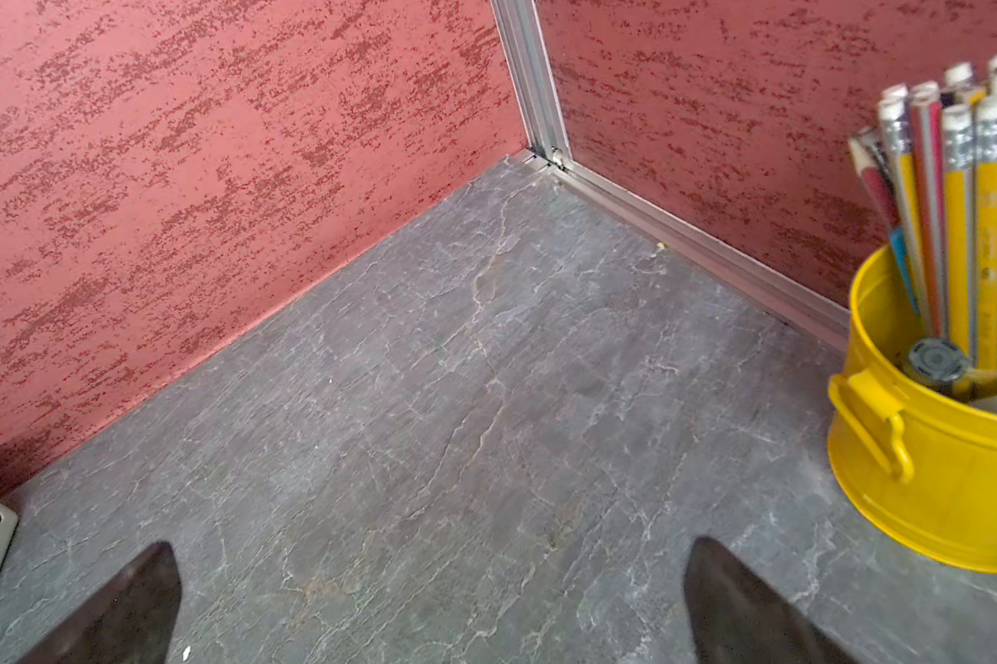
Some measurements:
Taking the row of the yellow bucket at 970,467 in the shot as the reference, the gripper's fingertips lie below it.
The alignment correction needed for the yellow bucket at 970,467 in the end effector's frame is 19.9 cm right and 5.3 cm down.
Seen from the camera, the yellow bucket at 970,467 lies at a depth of 18.8 cm.
